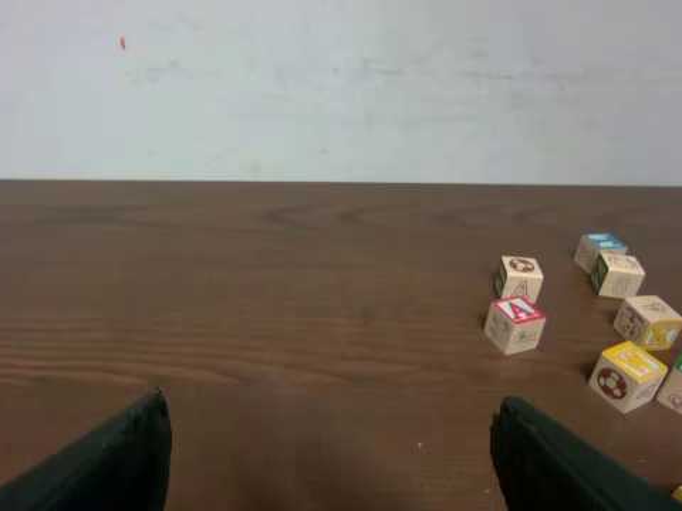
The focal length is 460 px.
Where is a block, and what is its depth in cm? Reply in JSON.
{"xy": [628, 375], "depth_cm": 29.2}
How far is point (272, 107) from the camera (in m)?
0.547
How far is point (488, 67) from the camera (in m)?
0.532
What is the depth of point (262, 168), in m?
0.588
